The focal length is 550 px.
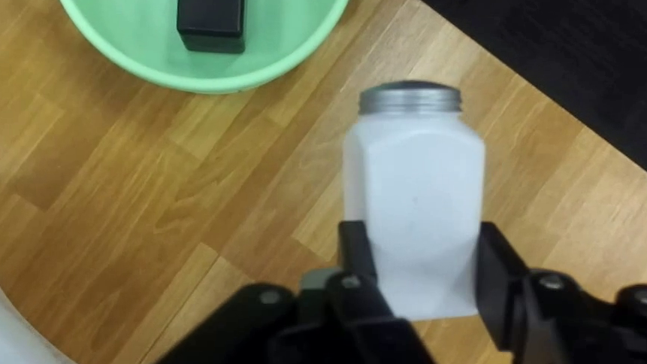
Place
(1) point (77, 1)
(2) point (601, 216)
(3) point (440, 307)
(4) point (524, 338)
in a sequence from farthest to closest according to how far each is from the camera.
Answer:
(2) point (601, 216)
(1) point (77, 1)
(3) point (440, 307)
(4) point (524, 338)

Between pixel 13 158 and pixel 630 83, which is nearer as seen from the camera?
pixel 13 158

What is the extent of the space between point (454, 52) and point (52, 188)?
0.255 metres

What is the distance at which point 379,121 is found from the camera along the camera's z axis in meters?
0.159

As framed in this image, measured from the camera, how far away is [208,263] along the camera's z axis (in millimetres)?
325

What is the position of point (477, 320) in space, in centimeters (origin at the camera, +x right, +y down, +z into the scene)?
(9.5, 8.5, 34.0)

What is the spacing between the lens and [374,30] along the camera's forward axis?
1.126ft

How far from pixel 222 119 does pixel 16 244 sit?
13.8cm

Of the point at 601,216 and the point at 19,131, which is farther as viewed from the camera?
the point at 601,216

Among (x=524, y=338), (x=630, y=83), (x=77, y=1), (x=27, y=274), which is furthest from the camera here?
(x=630, y=83)

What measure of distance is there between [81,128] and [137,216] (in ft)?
0.200

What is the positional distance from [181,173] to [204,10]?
94mm

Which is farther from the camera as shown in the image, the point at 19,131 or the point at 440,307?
the point at 19,131

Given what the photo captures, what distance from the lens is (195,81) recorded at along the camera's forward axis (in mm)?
273

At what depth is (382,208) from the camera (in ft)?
0.504

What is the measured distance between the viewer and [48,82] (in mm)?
323

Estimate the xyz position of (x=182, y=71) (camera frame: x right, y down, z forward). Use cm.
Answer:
(-8.3, -6.5, 32.6)

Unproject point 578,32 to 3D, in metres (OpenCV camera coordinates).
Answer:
(0.554, -0.323, 1.203)

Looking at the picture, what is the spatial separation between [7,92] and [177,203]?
11.7 cm

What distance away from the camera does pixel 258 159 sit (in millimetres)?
332

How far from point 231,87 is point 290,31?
76 millimetres

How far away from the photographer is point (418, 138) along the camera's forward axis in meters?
0.153

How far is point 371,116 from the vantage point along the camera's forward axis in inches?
6.41
